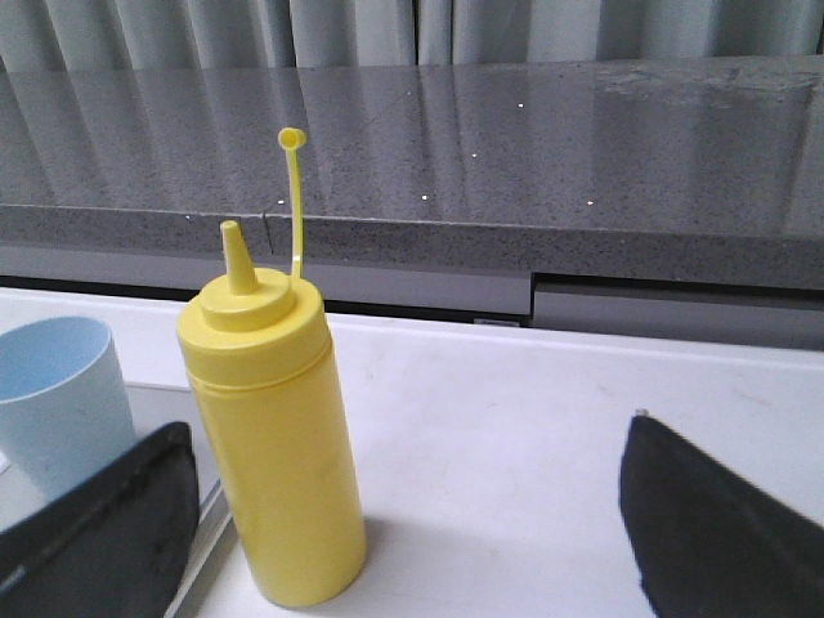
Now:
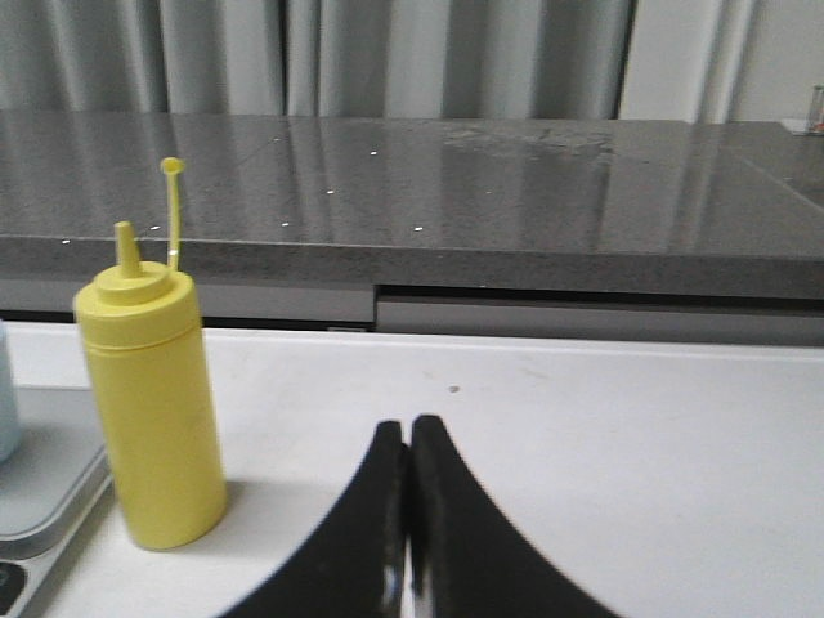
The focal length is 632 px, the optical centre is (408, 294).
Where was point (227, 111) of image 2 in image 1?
[355, 63]
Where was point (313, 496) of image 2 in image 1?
[471, 552]
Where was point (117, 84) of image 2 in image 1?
[244, 38]
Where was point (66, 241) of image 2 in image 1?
[189, 216]
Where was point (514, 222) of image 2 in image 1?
[716, 192]
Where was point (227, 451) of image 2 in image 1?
[363, 479]
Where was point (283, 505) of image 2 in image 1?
[434, 564]
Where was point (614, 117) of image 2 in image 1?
[819, 52]
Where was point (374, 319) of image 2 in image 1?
[530, 312]
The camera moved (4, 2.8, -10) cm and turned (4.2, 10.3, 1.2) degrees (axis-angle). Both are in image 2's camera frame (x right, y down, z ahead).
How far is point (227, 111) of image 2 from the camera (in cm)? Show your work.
Match in image 1: (355, 63)
Lens distortion: small
Corrected for the turn = (355, 63) rotated by (-4.2, -10.3, -1.2) degrees = (236, 110)
Disparity in x = 236 - 227 = 9 px, too small to triangulate
Depth ≈ 120.1 cm
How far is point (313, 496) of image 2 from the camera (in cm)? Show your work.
Match in image 1: (471, 552)
Lens distortion: small
Corrected for the turn = (471, 552) rotated by (-4.2, -10.3, -1.2) degrees = (363, 607)
Disparity in y = 607 - 496 = 111 px
Pixels from centre = 607 - 294 = 313 px
Depth = (focal length · move down - pixels from centre · move ahead) / disparity = (632 · 2.8 - 313 · (-10)) / 111 = (1769.6 - (-3130)) / 111 = 4899.6 / 111 = 44.1 cm
